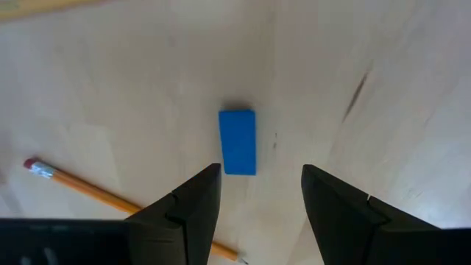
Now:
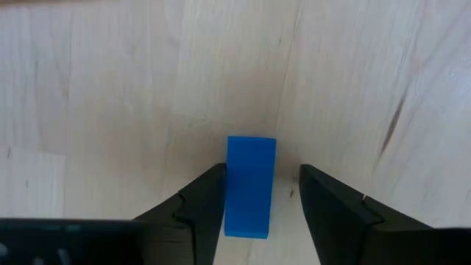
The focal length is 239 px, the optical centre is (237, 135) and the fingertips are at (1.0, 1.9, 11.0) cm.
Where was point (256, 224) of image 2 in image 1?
[247, 166]
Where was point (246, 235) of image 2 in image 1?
[241, 173]
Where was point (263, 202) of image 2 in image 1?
[250, 154]
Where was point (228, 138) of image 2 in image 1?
[218, 113]
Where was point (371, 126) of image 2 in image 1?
[338, 94]
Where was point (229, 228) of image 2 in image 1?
[229, 169]
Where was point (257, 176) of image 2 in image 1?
[244, 137]
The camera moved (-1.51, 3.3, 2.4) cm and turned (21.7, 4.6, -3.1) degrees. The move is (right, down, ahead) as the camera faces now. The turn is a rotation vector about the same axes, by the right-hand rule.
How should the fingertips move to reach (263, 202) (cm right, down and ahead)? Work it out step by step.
Same point in image 1: (250, 154)
Lens distortion: small
With the camera's turn undone = (250, 154) rotated by (-21.7, -4.6, 3.1) degrees = (227, 253)
Shift in y = 253 - 202 = 51 px
Pixels from centre = 253 - 135 = 118 px
Depth = (focal length * move down - pixels from centre * move ahead) / shift = (239 * 3.3 - 118 * 2.4) / 51 = (788.7 - 283.2) / 51 = 505.5 / 51 = 9.9 cm
Right of the camera = (x - centre x) * depth / focal length = (263 - 237) * 9.9 / 239 = 1.1 cm
Down from the camera = (y - centre y) * depth / focal length = (202 - 135) * 9.9 / 239 = 2.8 cm
From the fingertips = (right, down, depth) - fingertips = (1.1, 2.8, 9.9) - (1.0, 1.9, 11.0) = (0.1, 0.9, -1.1) cm
Would closing now pinch that exact spot? yes
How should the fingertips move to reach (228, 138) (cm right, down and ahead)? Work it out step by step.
Same point in image 1: (218, 113)
Lens distortion: small
With the camera's turn undone = (218, 113) rotated by (-21.7, -4.6, 3.1) degrees = (196, 204)
Shift in y = 204 - 138 = 66 px
Pixels from centre = 204 - 135 = 69 px
Depth = (focal length * move down - pixels from centre * move ahead) / shift = (239 * 3.3 - 69 * 2.4) / 66 = (788.7 - 165.6) / 66 = 623.1 / 66 = 9.4 cm
Right of the camera = (x - centre x) * depth / focal length = (228 - 237) * 9.4 / 239 = -0.4 cm
Down from the camera = (y - centre y) * depth / focal length = (138 - 135) * 9.4 / 239 = 0.1 cm
From the fingertips = (right, down, depth) - fingertips = (-0.4, 0.1, 9.4) - (1.0, 1.9, 11.0) = (-1.4, -1.8, -1.6) cm
Would closing now pinch that exact spot? no
